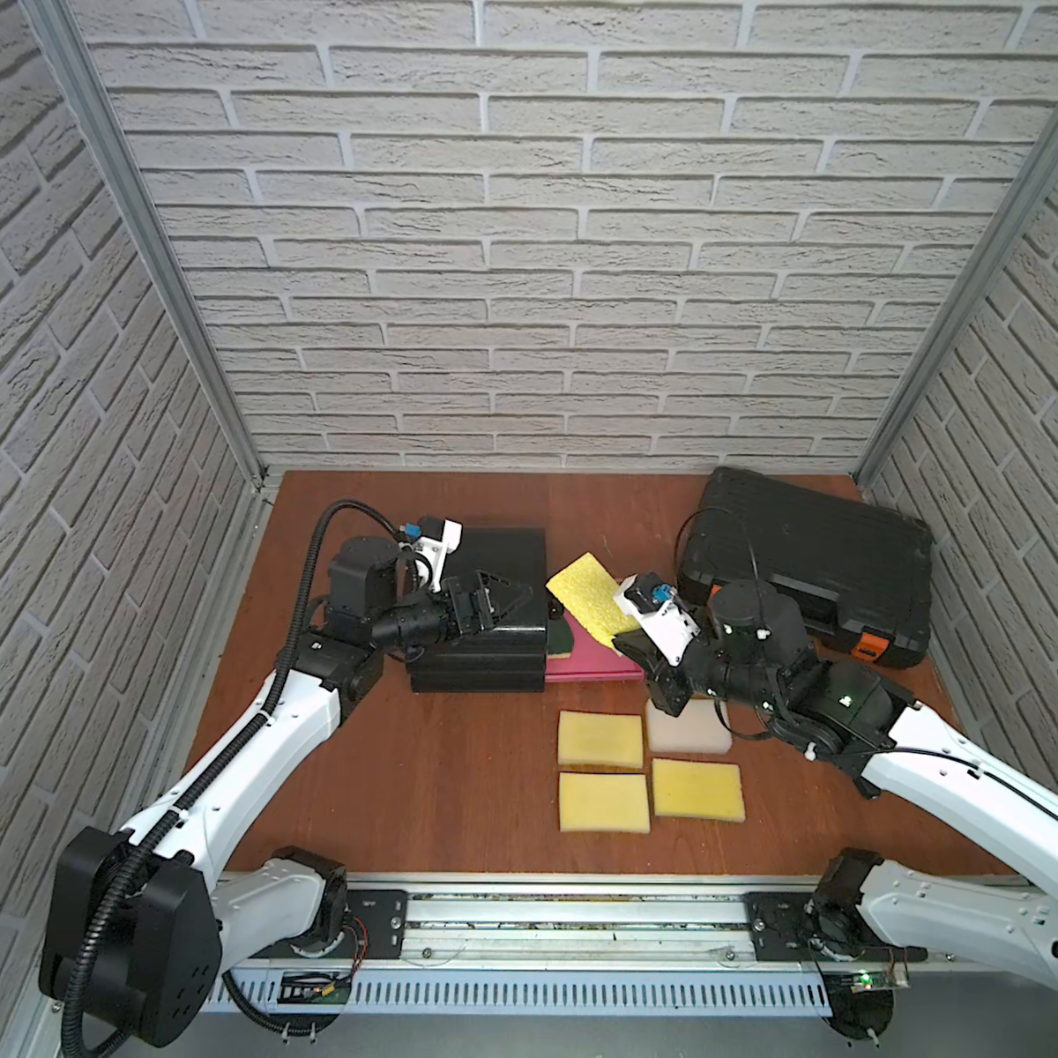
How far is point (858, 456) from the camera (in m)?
1.257
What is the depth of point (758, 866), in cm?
81.3
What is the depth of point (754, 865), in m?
0.814
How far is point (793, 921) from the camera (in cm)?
75.6
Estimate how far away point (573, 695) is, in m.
0.953
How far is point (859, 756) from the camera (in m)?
0.501
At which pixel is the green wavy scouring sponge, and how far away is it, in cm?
(559, 645), 96.1 cm
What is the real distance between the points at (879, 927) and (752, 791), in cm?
24.4
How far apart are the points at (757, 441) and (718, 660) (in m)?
0.741
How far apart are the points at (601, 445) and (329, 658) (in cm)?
77.7
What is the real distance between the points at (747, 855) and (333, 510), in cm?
66.6
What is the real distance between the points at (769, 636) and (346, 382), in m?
0.867
